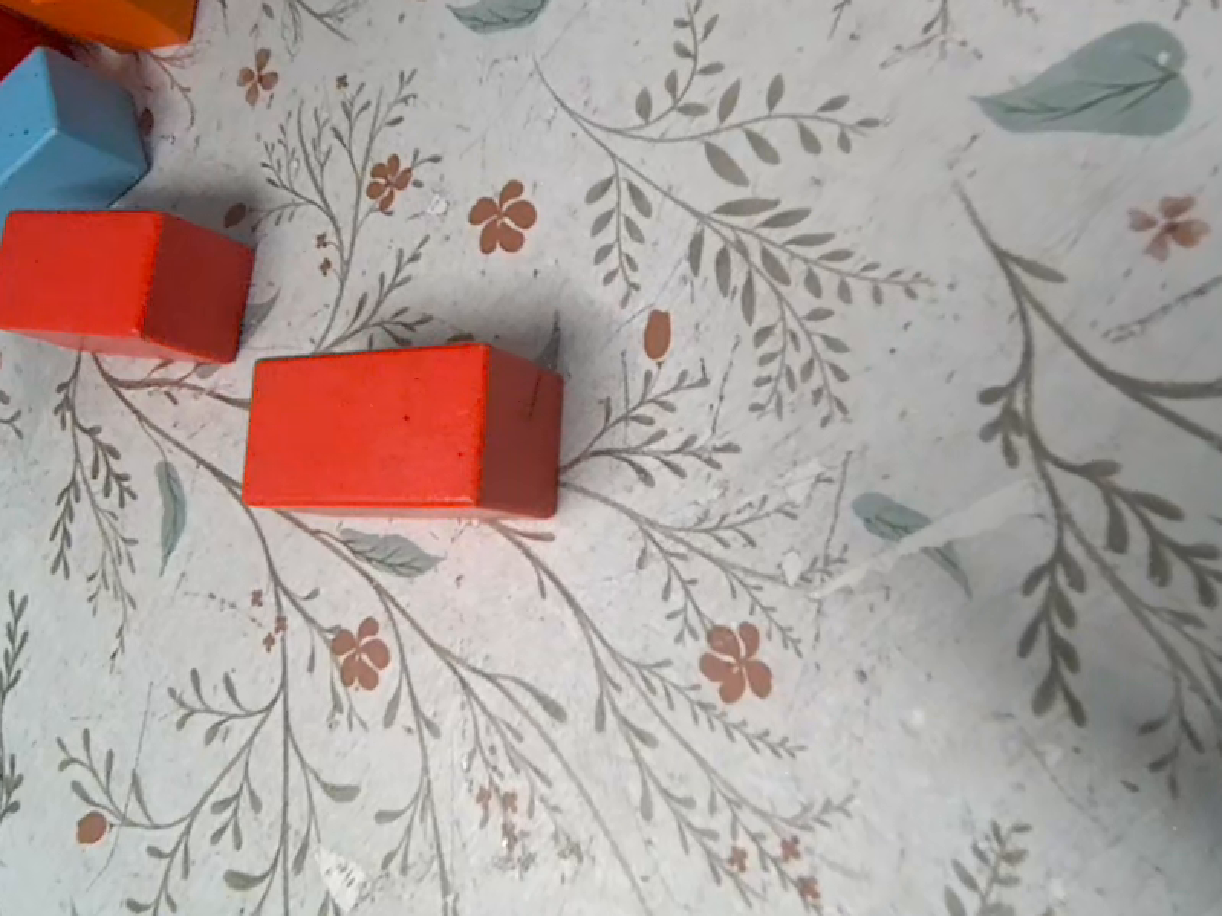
How long is the red block at x=378, y=430 physically? (Unit: inches) Number only.

2.5

Checking: how far is the red block at x=378, y=430 from my camera right now? (Unit: inches) Number only.

7.9

How far is the red block at x=378, y=430 to the blue brick at x=42, y=150? (Unit: inches) Number only.

5.5

Report the depth value at the blue brick at x=42, y=150. (Unit: inches) Number only.

10.5

